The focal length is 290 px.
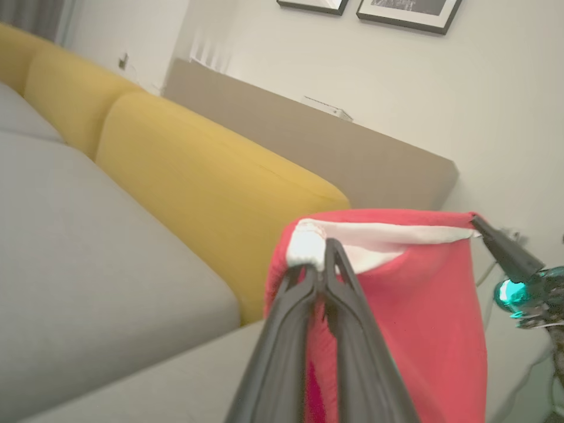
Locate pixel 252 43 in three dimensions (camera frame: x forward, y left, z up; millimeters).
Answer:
(1583, 150, 897)

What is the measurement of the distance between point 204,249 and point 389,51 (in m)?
1.059

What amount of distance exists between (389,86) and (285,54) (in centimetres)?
58.3

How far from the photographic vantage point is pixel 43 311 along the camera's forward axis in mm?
475

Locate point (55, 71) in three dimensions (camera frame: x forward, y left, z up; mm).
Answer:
(1757, 1278, 794)

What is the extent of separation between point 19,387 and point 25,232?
1.066ft

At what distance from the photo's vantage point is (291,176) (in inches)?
31.89

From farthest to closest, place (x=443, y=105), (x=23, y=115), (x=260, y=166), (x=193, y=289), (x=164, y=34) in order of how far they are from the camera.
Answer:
(x=164, y=34), (x=23, y=115), (x=443, y=105), (x=260, y=166), (x=193, y=289)

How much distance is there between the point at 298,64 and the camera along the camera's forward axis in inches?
55.55

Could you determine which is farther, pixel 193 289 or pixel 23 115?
pixel 23 115

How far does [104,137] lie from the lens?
1.367m

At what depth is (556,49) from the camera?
82.3 centimetres

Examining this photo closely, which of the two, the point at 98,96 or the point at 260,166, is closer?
the point at 260,166

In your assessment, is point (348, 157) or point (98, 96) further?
point (98, 96)

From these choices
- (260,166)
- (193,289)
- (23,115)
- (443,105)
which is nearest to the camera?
(193,289)

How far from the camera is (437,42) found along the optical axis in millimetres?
1048

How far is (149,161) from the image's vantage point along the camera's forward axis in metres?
1.142

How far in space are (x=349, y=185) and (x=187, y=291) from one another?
61.8 cm

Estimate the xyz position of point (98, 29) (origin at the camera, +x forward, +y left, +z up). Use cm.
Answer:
(221.5, 131.0, 131.3)

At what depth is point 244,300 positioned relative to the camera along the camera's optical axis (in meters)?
0.809

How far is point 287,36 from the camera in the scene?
1456 millimetres

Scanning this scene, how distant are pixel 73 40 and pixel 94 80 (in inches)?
55.16

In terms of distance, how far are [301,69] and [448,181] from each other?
898 millimetres
